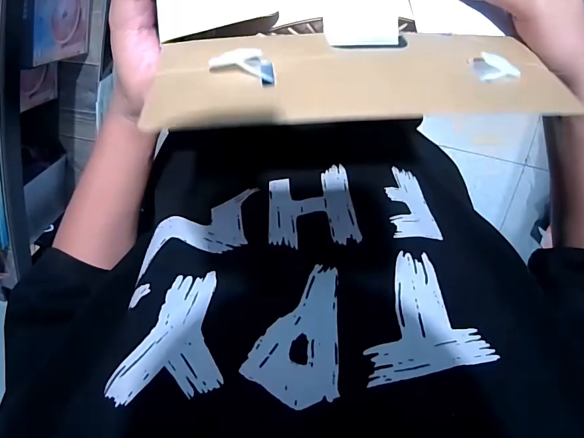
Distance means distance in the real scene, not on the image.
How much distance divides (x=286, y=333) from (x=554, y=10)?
224mm

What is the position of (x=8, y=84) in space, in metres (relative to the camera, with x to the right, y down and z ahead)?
(-0.376, -0.171, 0.429)

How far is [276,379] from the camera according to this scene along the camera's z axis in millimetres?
187

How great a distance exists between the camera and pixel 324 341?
0.206m

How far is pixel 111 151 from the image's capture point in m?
0.275

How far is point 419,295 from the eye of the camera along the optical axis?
0.222m

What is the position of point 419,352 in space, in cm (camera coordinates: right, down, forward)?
(6.5, 6.9, 19.4)

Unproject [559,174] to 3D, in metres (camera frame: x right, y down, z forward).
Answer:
(0.204, -0.026, 0.262)

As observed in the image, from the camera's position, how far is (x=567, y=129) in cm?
22.6

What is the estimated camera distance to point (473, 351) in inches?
7.58

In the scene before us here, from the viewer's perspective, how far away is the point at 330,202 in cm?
29.4

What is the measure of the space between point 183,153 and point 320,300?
21.7 cm

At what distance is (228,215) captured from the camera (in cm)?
28.6

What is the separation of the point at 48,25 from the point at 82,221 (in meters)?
0.459

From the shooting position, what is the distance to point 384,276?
23.4 centimetres
